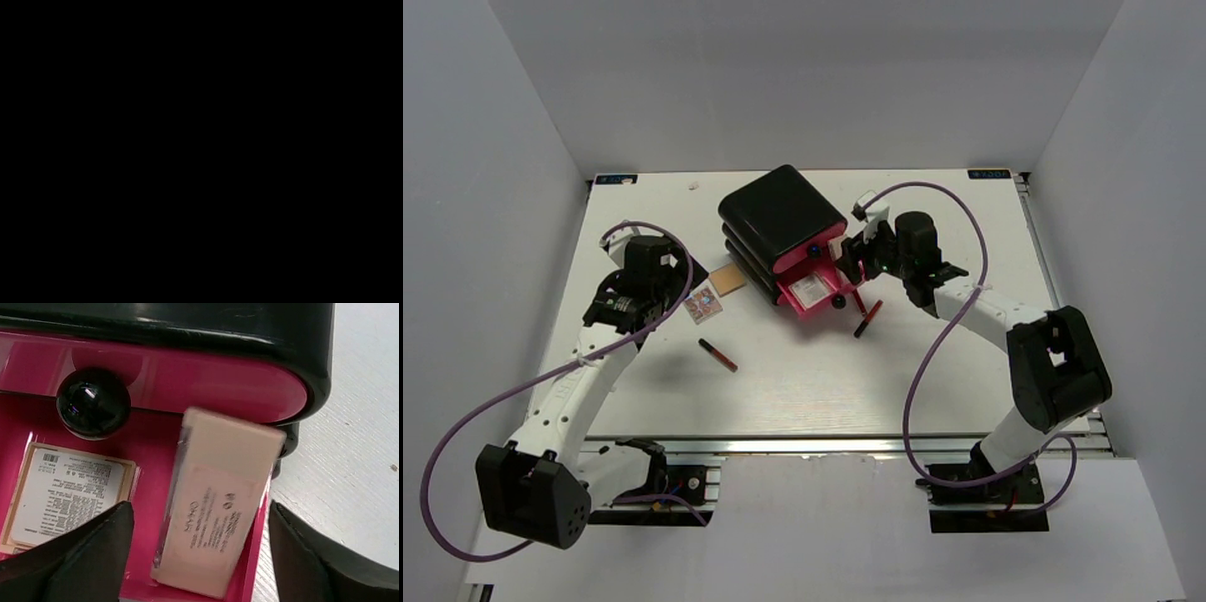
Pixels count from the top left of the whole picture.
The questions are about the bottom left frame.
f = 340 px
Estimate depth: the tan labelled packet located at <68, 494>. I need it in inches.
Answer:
8.2 in from the camera.
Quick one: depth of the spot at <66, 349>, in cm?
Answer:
Roughly 13.6 cm.
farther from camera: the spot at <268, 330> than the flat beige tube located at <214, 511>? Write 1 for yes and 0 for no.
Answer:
0
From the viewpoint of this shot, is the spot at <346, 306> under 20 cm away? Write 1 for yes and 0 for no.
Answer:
0
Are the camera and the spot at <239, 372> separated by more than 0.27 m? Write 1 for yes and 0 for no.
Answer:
0
